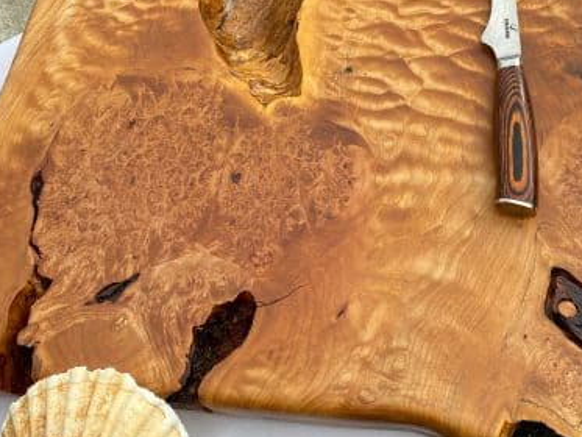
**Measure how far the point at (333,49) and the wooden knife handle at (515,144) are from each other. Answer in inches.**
6.6 in

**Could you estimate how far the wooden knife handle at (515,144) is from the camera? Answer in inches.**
40.5 in

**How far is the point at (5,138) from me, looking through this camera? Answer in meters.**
1.091 m

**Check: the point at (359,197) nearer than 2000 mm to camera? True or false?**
True

